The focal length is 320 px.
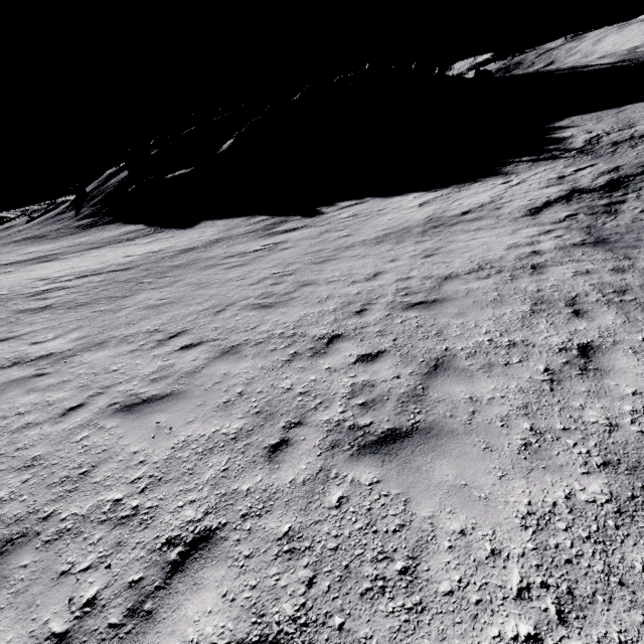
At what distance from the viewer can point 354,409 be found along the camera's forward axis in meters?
4.56

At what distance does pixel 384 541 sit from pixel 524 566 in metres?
1.10

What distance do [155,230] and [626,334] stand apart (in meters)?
35.6

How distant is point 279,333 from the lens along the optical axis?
7148mm

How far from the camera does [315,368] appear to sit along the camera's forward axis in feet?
18.5

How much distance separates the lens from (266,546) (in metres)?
3.02

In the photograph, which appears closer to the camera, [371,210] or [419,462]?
[419,462]

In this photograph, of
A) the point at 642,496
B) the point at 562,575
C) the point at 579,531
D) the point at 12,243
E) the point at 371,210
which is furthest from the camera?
the point at 12,243

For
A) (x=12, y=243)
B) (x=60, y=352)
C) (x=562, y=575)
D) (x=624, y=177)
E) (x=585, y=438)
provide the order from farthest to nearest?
1. (x=12, y=243)
2. (x=624, y=177)
3. (x=60, y=352)
4. (x=585, y=438)
5. (x=562, y=575)

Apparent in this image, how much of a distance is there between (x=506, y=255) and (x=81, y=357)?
11721mm

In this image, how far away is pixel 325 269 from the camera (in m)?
11.4

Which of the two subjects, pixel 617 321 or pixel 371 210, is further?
pixel 371 210

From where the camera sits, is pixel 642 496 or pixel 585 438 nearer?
pixel 642 496

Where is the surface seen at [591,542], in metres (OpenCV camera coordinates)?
(2.22, 1.82, 2.65)

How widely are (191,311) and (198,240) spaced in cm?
1479

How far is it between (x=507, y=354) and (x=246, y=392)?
14.0 feet

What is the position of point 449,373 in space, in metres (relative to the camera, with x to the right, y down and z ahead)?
(1.96, 0.80, 4.95)

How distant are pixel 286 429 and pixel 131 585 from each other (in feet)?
7.03

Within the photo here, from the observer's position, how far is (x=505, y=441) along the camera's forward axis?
3.69 metres

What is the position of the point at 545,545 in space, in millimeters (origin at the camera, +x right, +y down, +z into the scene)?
(1865, 1865, 2682)

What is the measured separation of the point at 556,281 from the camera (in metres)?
7.36

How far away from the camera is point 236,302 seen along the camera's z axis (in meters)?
9.59

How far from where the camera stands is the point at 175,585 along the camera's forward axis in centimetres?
284
